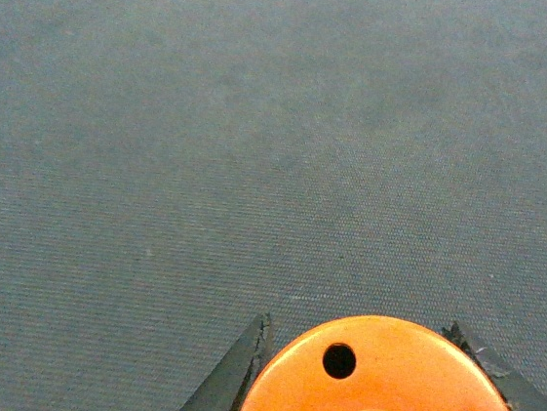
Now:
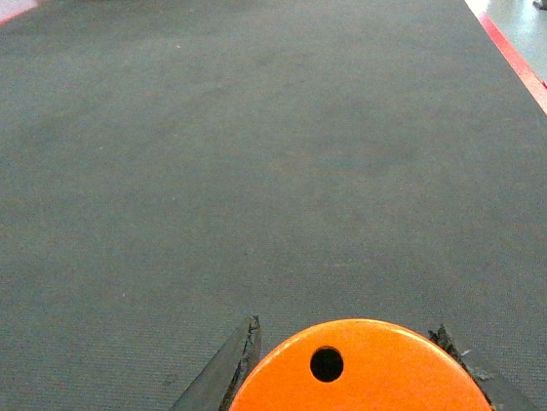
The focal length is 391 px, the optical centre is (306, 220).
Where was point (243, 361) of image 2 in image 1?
on the gripper
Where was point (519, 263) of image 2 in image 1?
out of view
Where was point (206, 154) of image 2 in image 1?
[108, 68]
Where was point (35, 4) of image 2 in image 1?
out of view
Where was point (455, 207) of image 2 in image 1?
[507, 199]
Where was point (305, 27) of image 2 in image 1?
out of view
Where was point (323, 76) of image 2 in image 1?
out of view
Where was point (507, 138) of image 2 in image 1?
out of view
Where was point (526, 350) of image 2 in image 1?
out of view
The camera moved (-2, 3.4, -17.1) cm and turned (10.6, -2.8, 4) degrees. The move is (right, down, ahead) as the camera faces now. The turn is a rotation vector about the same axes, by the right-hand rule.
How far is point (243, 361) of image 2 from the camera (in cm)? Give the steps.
In image 1: it moves with the camera, so can't triangulate
Estimated depth ~ 7.9 cm
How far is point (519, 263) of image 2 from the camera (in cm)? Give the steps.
In image 1: out of view, so can't triangulate
Estimated depth ~ 33.8 cm
